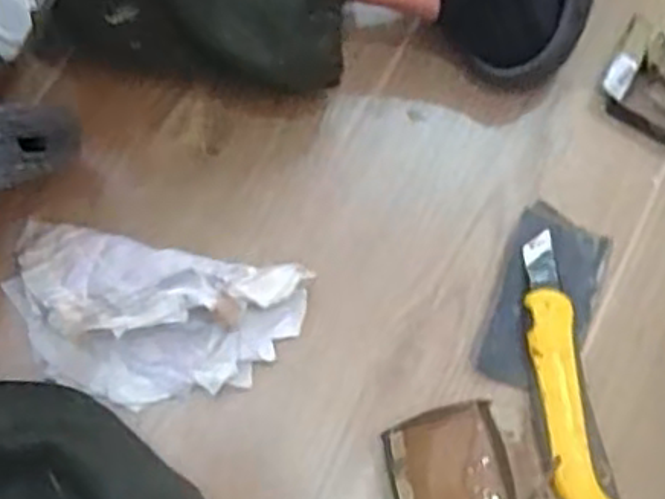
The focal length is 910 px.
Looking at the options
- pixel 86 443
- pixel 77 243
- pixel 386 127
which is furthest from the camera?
pixel 386 127

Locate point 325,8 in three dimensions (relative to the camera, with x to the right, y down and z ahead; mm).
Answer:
(-4, -146, 553)

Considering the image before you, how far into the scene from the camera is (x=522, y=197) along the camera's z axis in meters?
0.623

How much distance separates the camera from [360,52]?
0.646 meters

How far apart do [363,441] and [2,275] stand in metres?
0.253

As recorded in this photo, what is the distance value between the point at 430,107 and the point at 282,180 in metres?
0.118

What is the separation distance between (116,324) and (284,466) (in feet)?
0.452

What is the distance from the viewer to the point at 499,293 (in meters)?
0.597

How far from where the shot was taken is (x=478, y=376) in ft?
1.925

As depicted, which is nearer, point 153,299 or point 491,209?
point 153,299

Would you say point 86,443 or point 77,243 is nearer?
point 86,443

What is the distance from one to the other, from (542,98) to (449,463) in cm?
26.3

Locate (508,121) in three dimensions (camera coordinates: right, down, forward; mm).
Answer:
(123, -90, 642)

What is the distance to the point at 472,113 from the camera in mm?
642

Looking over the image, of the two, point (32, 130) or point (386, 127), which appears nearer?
point (32, 130)

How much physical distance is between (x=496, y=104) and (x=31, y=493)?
39.4 centimetres

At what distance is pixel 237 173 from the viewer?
2.033 feet

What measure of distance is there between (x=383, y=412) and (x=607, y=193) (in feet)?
0.712

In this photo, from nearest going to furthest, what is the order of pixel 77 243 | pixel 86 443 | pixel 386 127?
pixel 86 443
pixel 77 243
pixel 386 127

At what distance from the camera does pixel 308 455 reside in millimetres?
569

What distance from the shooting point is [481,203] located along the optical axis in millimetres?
619

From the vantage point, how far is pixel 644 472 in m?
0.581

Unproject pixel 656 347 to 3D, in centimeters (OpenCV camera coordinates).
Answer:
(21.3, 6.4, 60.5)
